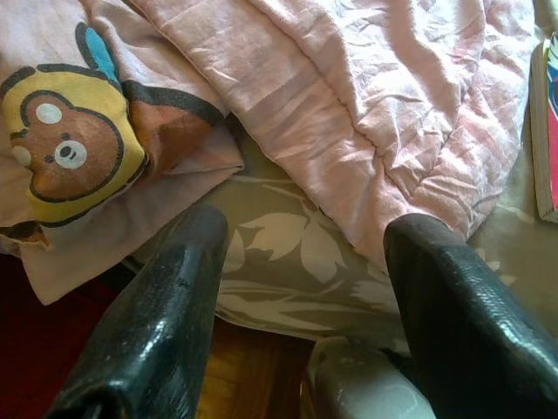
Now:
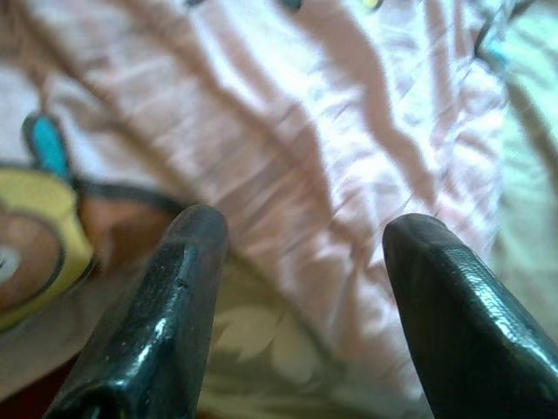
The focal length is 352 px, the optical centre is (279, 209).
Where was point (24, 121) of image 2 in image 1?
[77, 29]
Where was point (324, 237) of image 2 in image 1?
[349, 142]
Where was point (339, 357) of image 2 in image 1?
[361, 254]
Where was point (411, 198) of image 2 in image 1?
[432, 111]
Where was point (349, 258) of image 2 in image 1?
[372, 161]
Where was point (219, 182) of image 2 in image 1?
[252, 91]
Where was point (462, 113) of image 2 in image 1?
[488, 29]
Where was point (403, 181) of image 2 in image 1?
[424, 94]
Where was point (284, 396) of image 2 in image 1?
[309, 298]
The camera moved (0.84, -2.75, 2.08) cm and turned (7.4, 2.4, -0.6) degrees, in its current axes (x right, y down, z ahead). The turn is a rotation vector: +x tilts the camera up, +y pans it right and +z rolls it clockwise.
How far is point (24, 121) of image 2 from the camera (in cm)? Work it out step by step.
Same point in image 1: (77, 29)
Lens distortion: small
Corrected for the turn = (77, 29) rotated by (-7.4, -2.4, 0.6) degrees = (71, 77)
Parallax in x = 71 - 24 = 47 px
Pixels from centre = 71 - 279 = -208 px
Depth = (focal length · move right - pixels from centre · move ahead) / parallax = (352 · 0.84 - (-208) · 2.08) / 47 = (295.68 - (-432.64)) / 47 = 728.32 / 47 = 15.5 cm
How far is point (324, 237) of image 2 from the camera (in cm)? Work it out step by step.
Same point in image 1: (349, 142)
Lens distortion: small
Corrected for the turn = (349, 142) rotated by (-7.4, -2.4, 0.6) degrees = (333, 189)
Parallax in y = 189 - 237 = -48 px
Pixels from centre = 189 - 209 = -20 px
Depth = (focal length · move down - pixels from centre · move ahead) / parallax = (352 · (-2.75) - (-20) · 2.08) / (-48) = (-968 - (-41.6)) / (-48) = -926.4 / (-48) = 19.3 cm
